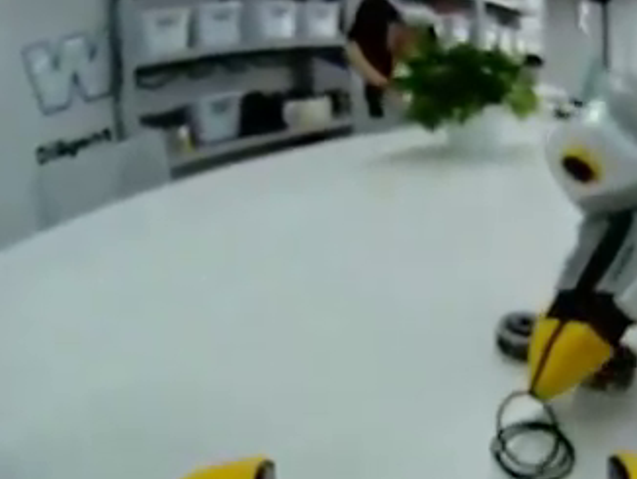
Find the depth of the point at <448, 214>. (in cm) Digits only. 56.7
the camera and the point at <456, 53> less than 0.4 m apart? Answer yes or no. No
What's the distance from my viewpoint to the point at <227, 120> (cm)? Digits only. 240.0
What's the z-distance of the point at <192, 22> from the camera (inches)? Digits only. 78.7
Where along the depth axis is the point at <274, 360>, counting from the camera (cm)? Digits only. 31.3
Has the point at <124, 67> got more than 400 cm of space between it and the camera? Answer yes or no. No
